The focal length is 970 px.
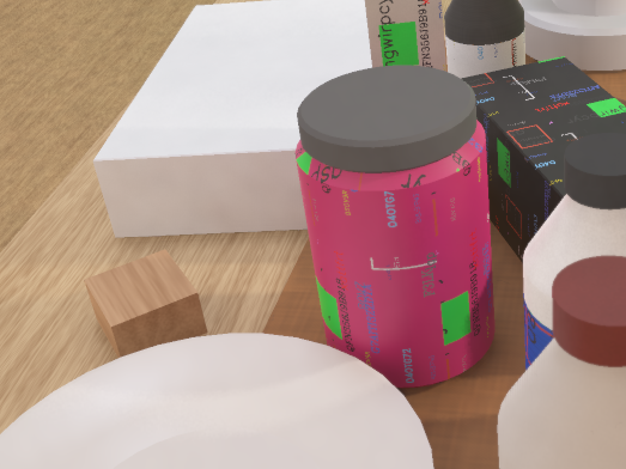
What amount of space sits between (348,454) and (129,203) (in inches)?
9.47

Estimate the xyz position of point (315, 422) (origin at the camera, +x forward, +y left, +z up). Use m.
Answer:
(0.429, -0.001, -0.082)

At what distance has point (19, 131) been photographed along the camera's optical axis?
2770 mm

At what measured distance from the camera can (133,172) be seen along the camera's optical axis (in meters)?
0.573

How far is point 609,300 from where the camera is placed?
0.240m

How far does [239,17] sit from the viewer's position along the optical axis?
74.2 cm

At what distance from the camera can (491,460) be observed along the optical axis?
0.408m

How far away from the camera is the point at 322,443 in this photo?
0.421m

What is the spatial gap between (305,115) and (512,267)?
17.0 cm

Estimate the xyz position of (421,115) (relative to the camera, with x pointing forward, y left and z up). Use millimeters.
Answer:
(395, -44, 49)

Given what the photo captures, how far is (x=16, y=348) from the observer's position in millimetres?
523

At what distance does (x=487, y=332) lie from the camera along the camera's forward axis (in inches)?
17.79
